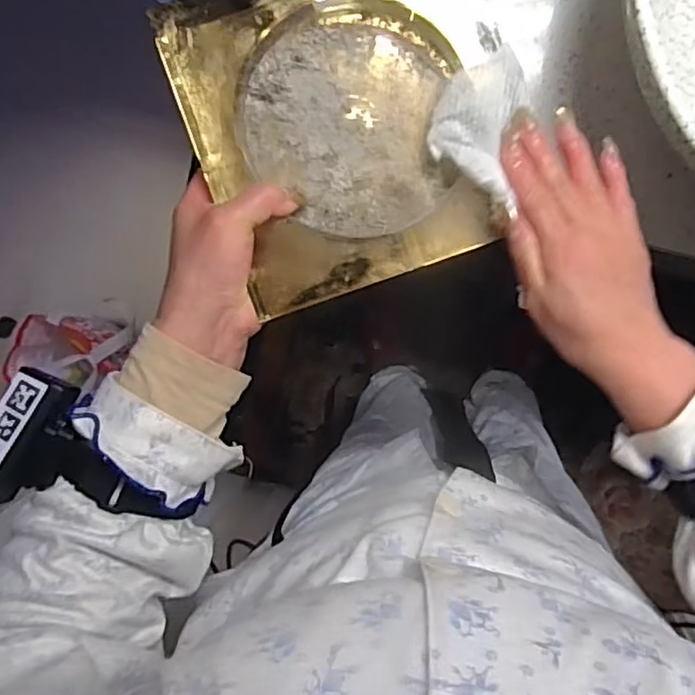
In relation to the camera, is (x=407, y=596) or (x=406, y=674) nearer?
(x=406, y=674)

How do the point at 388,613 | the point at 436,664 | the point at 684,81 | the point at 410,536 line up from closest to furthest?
1. the point at 436,664
2. the point at 388,613
3. the point at 410,536
4. the point at 684,81

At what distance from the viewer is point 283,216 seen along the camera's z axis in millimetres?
355

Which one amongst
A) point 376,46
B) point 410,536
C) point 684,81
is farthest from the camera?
point 684,81

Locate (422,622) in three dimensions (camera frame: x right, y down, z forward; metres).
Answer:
(0.029, 0.101, 0.235)

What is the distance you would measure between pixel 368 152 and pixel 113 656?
312 millimetres

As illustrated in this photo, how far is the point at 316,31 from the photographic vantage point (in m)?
0.365

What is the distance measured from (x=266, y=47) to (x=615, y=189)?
0.761 ft

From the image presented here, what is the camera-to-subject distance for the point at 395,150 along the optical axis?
0.376m

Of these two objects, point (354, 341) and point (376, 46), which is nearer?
point (376, 46)

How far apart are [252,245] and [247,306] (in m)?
0.037

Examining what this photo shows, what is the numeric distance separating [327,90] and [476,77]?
0.094 m

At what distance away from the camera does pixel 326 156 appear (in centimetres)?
37.7

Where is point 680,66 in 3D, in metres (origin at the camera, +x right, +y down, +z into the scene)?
(0.247, -0.209, 0.415)

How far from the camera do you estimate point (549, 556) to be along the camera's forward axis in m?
0.325

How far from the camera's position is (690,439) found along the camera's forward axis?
1.007ft

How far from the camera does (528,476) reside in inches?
21.06

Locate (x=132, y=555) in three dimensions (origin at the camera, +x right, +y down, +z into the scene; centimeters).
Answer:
(-10.9, 10.5, 33.2)

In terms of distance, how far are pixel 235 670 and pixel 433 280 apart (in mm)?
978

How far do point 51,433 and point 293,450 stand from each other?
973mm

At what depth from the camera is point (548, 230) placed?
338 millimetres

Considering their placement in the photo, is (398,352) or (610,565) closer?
(610,565)

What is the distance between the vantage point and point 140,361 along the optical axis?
344mm
